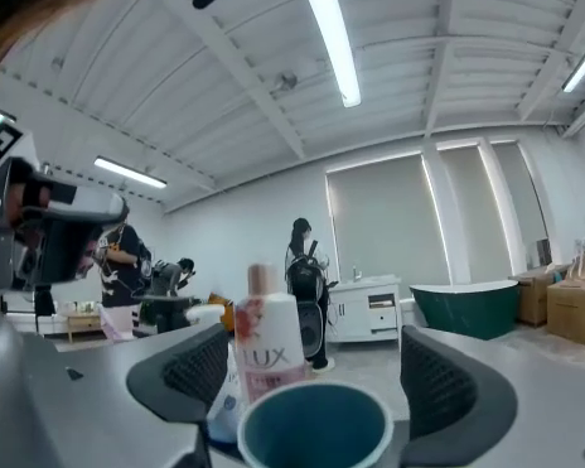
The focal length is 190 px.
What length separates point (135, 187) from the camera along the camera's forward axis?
4.057m

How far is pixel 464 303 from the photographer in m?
1.554

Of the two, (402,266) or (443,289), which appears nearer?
(443,289)

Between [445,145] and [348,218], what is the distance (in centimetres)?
230.2

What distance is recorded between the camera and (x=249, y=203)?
4.088 metres

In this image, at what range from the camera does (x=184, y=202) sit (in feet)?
15.601

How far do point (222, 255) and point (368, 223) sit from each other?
10.325 feet

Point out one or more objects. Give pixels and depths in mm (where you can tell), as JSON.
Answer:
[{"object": "pink LUX bottle", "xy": [266, 350], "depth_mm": 153}, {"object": "teal cup", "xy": [312, 438]}]

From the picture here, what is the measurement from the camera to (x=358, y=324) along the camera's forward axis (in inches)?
86.56

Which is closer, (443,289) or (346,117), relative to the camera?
(443,289)

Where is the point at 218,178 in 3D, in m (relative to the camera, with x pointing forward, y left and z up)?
(4.228, 1.729, 1.283)

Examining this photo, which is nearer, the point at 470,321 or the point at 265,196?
the point at 470,321

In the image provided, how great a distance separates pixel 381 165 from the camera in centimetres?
315.5

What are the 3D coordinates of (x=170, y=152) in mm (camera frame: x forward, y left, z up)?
(3071, 2269, 1496)

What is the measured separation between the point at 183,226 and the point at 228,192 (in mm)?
1756

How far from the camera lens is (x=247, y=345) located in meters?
0.158

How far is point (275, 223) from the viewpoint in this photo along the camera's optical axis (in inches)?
148.15

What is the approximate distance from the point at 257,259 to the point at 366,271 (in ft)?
6.846
